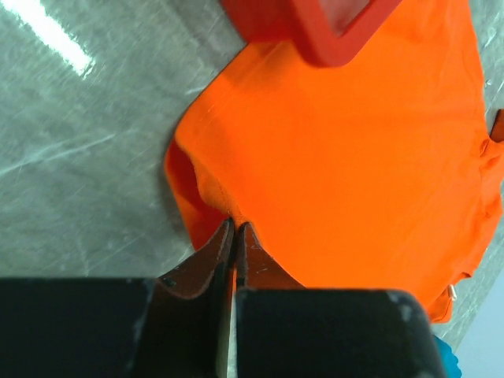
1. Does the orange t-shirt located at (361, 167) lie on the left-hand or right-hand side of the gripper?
Right
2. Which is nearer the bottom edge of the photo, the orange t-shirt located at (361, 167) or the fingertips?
The fingertips
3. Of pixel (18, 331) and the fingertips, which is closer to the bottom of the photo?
Pixel (18, 331)
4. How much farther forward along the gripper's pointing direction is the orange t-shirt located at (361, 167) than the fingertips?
0.133 m
